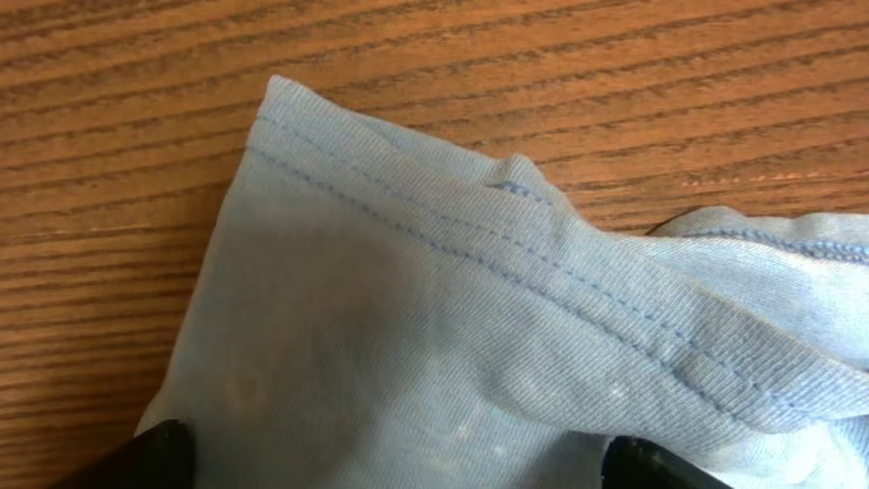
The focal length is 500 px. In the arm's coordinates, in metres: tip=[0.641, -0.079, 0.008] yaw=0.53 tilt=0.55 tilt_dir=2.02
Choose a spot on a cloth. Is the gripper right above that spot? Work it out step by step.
Cloth: pixel (433, 339)
Going straight down, the gripper lands at: (398, 449)
Offset right in the image ≈ 0.005 m
Offset up in the image ≈ 0.021 m
Image right, in the arm's axes = (cos(yaw), sin(yaw)) = (cos(0.53), sin(0.53)) = (0.863, 0.506)
Image up, in the arm's axes = (-sin(yaw), cos(yaw)) = (-0.506, 0.863)
Move = offset right × image right + offset up × image up = 0.005 × (0.863, 0.506) + 0.021 × (-0.506, 0.863) = (-0.006, 0.021) m
Target = tip + move = (0.641, -0.079) + (-0.006, 0.021) = (0.635, -0.058) m
Length of the move = √((-0.006)² + 0.021²) = 0.022 m
Lined up (within 0.02 m)? 0.022 ≥ 0.02, so no
